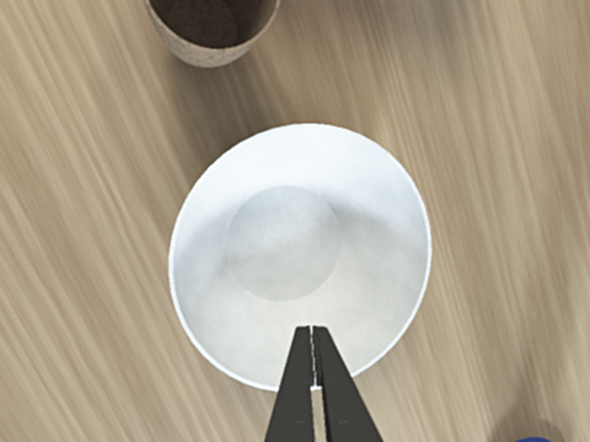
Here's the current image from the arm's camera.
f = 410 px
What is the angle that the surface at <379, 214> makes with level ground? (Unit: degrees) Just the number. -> 54
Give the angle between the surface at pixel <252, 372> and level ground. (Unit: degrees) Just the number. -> 77
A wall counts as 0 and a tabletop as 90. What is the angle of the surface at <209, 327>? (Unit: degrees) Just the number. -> 27
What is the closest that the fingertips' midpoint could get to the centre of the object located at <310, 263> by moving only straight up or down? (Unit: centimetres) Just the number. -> 2
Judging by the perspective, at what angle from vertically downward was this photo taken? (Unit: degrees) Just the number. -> 18
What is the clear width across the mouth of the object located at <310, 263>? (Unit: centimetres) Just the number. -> 13
